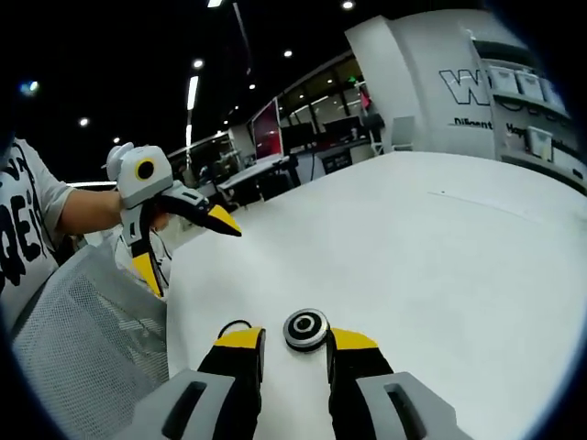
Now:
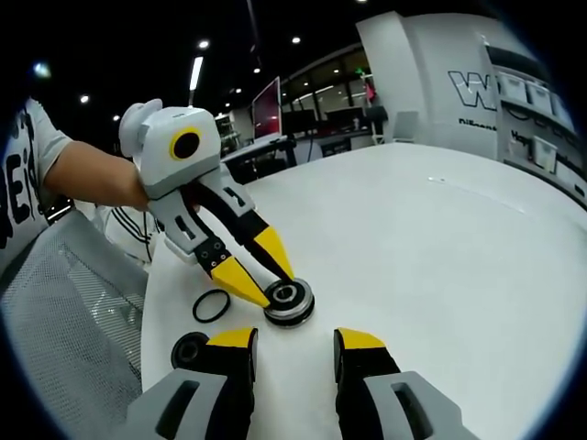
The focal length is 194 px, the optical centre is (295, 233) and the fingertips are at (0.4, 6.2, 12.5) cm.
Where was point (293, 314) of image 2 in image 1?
[311, 342]
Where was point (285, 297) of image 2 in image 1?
[304, 327]
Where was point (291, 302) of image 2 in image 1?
[309, 333]
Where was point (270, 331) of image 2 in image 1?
[289, 355]
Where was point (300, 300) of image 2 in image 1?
[317, 330]
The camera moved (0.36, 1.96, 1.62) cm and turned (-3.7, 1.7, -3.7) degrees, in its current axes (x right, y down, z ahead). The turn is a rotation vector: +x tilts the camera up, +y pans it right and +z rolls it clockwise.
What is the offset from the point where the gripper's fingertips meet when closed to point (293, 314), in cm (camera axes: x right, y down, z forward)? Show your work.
Same point in image 1: (311, 342)
Lens distortion: too large to triangulate
Depth ≈ 13.3 cm
Right of the camera ≈ -0.1 cm
Down from the camera ≈ 5.9 cm
From the fingertips = (right, down, depth) − fingertips = (-0.1, 5.9, 13.3) − (0.4, 6.2, 12.5) = (-0.5, -0.3, 0.8) cm
Would the fingertips close on that exact spot? maybe
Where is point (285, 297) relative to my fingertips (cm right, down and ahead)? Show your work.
Same point in image 1: (304, 327)
Lens distortion: too large to triangulate
Depth ≈ 14.5 cm
Right of the camera ≈ -0.7 cm
Down from the camera ≈ 5.0 cm
From the fingertips = (right, down, depth) − fingertips = (-0.7, 5.0, 14.5) − (0.4, 6.2, 12.5) = (-1.1, -1.2, 2.0) cm
Would the fingertips close on that exact spot? no
